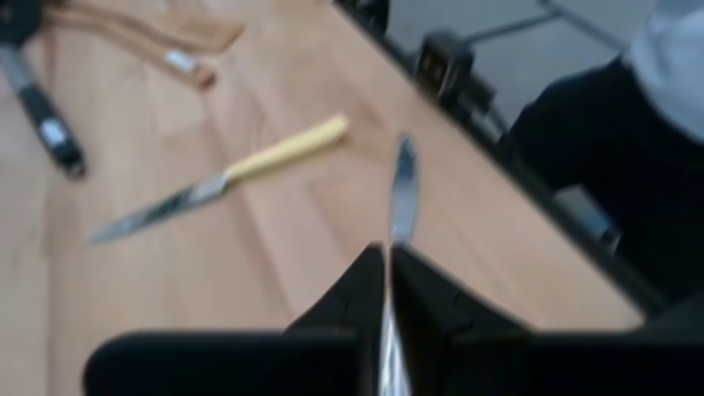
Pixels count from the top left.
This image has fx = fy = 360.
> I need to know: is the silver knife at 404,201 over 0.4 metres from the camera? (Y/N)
N.
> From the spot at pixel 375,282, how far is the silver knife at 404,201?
About 0.199 metres.
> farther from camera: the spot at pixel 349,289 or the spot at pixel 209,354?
The spot at pixel 349,289.
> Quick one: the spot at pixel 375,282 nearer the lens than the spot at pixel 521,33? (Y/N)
Y.
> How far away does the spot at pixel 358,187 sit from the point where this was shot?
About 0.283 metres.
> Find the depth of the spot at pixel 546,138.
About 0.661 metres.
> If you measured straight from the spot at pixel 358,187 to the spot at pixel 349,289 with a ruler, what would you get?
About 0.211 metres.
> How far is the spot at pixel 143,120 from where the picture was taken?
About 0.329 metres.
